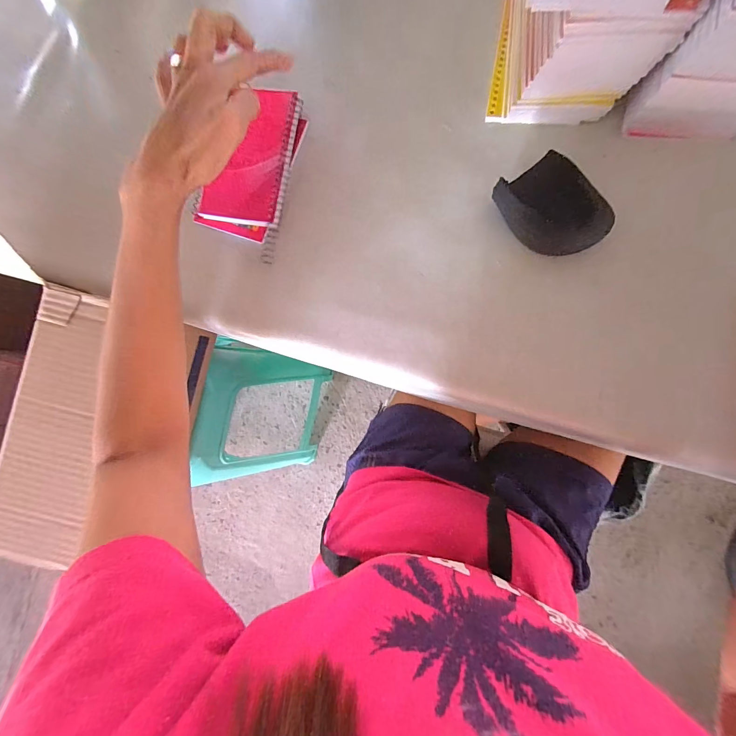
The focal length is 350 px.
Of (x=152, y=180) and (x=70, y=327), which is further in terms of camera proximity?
(x=70, y=327)

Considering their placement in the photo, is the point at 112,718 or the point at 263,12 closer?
the point at 112,718

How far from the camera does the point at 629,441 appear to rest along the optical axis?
285 millimetres

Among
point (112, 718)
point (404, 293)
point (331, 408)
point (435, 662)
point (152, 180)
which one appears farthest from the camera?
point (331, 408)

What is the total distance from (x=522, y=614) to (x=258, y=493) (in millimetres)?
1054

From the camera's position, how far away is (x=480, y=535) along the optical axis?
14.15 inches

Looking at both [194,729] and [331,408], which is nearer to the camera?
[194,729]

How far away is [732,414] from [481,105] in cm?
32.9

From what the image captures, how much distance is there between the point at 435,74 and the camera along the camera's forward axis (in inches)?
13.04

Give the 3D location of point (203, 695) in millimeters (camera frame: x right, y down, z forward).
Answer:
(-70, 140, 149)

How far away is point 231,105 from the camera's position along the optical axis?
0.821 feet

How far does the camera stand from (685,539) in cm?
92.2

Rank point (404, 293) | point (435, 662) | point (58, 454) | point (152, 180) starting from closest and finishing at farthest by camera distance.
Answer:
point (435, 662) < point (152, 180) < point (404, 293) < point (58, 454)

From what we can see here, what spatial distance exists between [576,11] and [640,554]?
3.982ft

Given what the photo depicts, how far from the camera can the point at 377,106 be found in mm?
342

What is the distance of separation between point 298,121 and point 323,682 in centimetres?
42.5

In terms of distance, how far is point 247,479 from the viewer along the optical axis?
1156 mm

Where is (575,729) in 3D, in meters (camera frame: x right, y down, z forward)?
(0.105, 0.183, 0.178)

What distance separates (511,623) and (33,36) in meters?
0.74

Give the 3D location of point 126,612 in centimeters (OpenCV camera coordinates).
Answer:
(-11.8, 12.0, 17.2)

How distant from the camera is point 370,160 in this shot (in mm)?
335

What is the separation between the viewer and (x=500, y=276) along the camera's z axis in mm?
310

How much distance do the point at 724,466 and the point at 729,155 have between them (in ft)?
0.84
